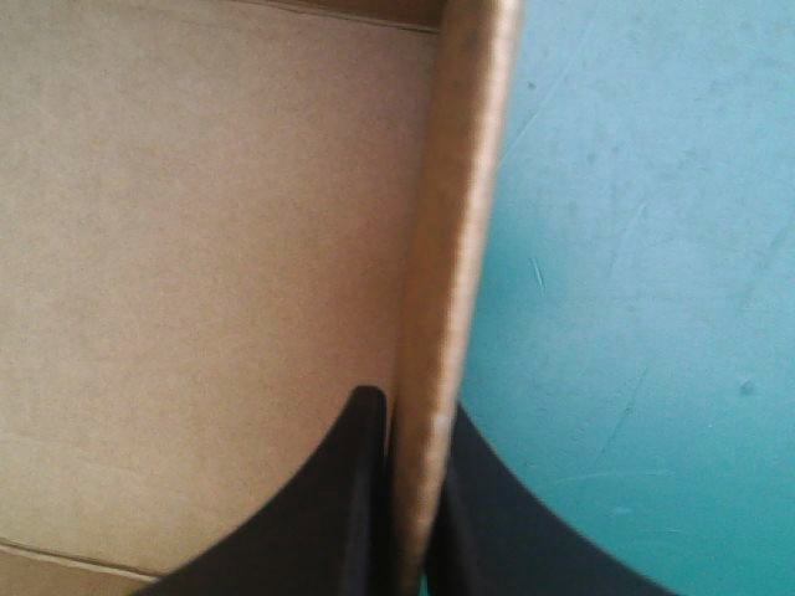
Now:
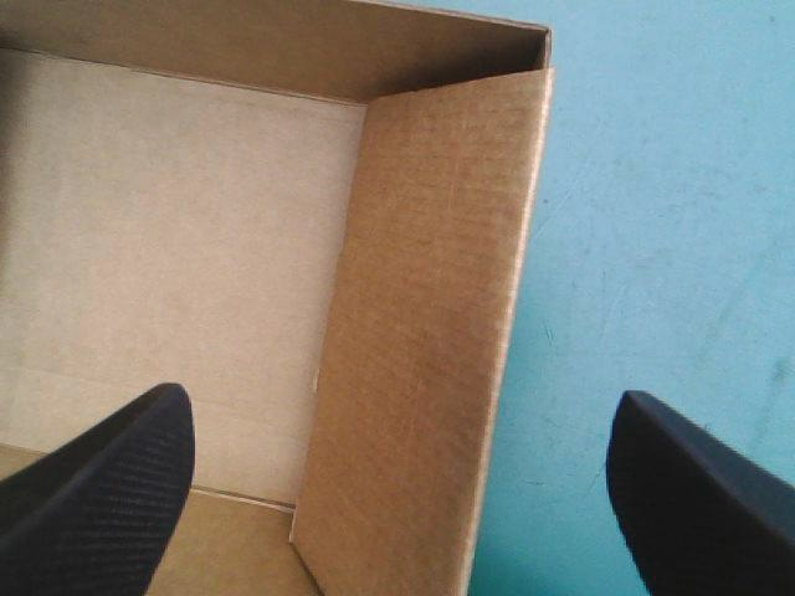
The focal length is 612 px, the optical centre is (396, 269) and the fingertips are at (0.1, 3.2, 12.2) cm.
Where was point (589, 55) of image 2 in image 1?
out of view
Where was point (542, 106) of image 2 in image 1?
out of view
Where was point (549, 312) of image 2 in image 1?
[539, 246]
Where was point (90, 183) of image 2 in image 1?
out of view
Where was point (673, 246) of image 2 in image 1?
[714, 143]
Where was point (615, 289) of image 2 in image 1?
[630, 210]
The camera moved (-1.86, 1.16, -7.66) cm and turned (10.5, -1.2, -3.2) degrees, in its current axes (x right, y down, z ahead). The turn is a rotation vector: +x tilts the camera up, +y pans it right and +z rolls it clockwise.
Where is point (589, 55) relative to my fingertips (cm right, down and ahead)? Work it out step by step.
Match in image 1: out of view, so can't triangulate
Depth by eye ≈ 26.1 cm
Right of the camera = (x - centre x) * depth / focal length = (589 - 396) * 26.1 / 612 = 8.2 cm
Down from the camera = (y - centre y) * depth / focal length = (55 - 269) * 26.1 / 612 = -9.1 cm
Offset = (right, down, depth) - fingertips = (8.2, -9.1, 26.1) - (0.1, 3.2, 12.2) = (8.1, -12.3, 13.9) cm
If I closed now, would that point be between the fingertips? no
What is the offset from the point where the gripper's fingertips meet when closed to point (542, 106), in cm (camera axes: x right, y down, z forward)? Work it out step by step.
Match in image 1: out of view, so can't triangulate
Depth by eye ≈ 15.1 cm
Right of the camera = (x - centre x) * depth / focal length = (542 - 396) * 15.1 / 612 = 3.6 cm
Down from the camera = (y - centre y) * depth / focal length = (106 - 269) * 15.1 / 612 = -4.0 cm
Offset = (right, down, depth) - fingertips = (3.6, -4.0, 15.1) - (0.1, 3.2, 12.2) = (3.5, -7.2, 2.9) cm
If I closed now, would that point be between the fingertips? no
